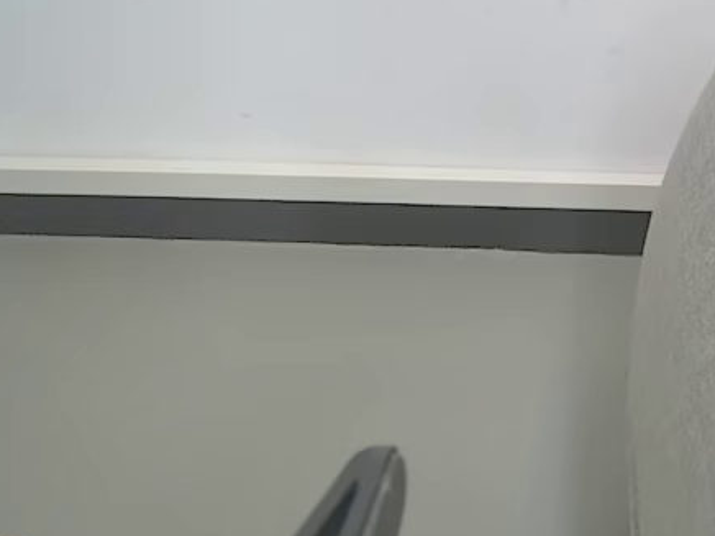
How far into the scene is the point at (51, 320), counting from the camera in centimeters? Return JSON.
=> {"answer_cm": 65.7}
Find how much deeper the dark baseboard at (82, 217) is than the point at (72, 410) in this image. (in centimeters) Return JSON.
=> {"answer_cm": 12.9}
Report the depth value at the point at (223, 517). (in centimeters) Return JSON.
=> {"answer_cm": 50.0}
